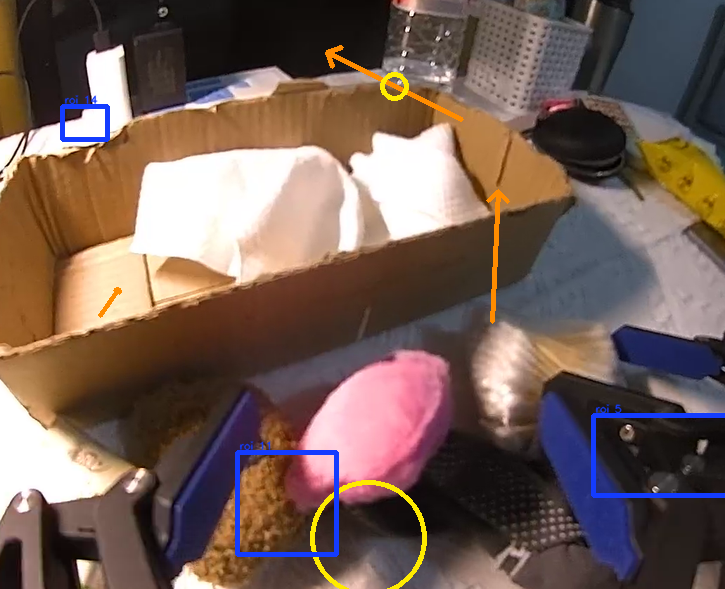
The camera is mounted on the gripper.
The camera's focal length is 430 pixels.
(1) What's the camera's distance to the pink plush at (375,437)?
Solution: 0.104 metres.
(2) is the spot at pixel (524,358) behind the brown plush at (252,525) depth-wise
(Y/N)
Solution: Y
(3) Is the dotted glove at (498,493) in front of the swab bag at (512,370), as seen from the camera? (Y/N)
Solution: Y
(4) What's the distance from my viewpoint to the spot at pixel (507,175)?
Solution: Roughly 0.229 metres.
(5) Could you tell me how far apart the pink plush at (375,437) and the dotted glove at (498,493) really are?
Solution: Around 0.062 metres, point to point.
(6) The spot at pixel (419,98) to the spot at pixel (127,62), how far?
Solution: It comes to 0.216 metres.
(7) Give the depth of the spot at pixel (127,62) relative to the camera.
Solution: I'd say 0.249 metres.
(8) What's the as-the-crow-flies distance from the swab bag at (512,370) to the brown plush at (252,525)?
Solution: About 0.107 metres, straight-line.
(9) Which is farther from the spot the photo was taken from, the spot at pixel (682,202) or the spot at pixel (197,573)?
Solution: Farther: the spot at pixel (682,202)
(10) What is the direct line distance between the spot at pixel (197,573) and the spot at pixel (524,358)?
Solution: 0.140 metres
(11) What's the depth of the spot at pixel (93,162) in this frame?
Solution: I'd say 0.184 metres.
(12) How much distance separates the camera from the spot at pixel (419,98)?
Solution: Looks like 0.255 metres.
